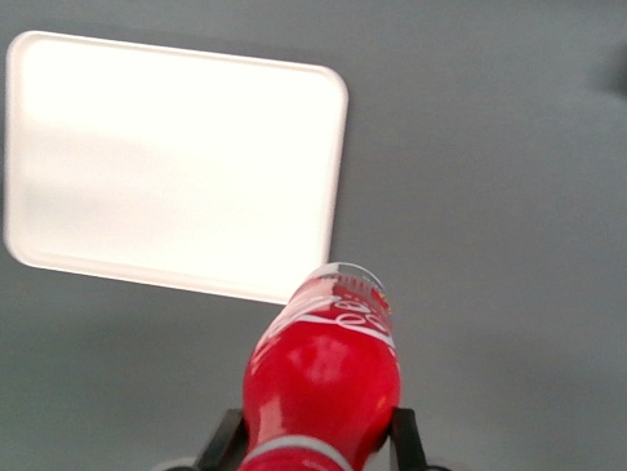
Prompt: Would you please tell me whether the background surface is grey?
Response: Yes, the background surface is grey.

Prompt: What is the depth value of the coke bottle at (x=319, y=420)?
Response: 12.6 centimetres

Prompt: How far away does the spot at (x=39, y=244) sit from the point where this was shot?
Response: 61.3 centimetres

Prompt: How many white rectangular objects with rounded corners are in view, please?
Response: There is one white rectangular object with rounded corners.

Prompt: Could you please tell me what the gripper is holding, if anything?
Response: The gripper is holding a shiny red container with white markings.

Prompt: What's the spatial distance between the spot at (x=548, y=288) and the spot at (x=515, y=453)?
Response: 21.0 centimetres

